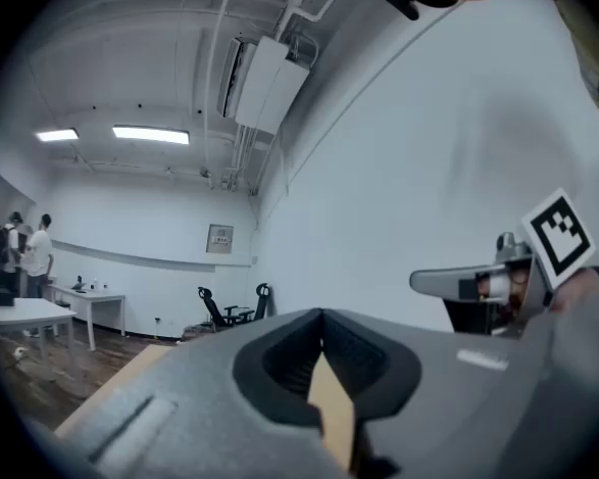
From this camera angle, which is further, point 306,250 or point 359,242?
point 306,250

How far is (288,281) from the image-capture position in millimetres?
1334

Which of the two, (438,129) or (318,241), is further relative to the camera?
(318,241)

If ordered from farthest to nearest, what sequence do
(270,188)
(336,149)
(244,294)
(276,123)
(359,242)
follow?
(244,294) > (270,188) > (276,123) > (336,149) > (359,242)

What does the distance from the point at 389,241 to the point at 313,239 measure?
0.55 metres

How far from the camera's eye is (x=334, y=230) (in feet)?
2.58

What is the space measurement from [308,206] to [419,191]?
0.77 meters

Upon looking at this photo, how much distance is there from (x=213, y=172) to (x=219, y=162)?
209mm

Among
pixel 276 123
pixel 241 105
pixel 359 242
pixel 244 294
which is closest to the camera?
pixel 359 242

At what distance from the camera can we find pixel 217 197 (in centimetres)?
295.4

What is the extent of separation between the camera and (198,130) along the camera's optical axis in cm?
183.8

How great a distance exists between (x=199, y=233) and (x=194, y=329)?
1.67 m

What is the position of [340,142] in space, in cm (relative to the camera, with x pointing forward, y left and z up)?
(79.2, -23.0, 57.1)

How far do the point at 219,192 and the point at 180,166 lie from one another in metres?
0.92

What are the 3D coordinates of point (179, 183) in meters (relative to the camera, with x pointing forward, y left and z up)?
(2.649, 2.458, 1.099)

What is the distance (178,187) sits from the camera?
2633 mm

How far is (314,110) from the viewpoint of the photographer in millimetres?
1267

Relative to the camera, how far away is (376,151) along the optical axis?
0.55 metres

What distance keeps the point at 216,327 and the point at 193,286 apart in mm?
1053

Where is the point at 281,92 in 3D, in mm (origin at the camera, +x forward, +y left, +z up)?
(1137, 214, 1400)

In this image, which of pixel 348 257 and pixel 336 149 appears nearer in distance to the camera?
pixel 348 257

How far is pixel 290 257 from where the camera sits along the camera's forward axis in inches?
52.45

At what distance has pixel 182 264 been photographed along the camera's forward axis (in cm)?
251.1
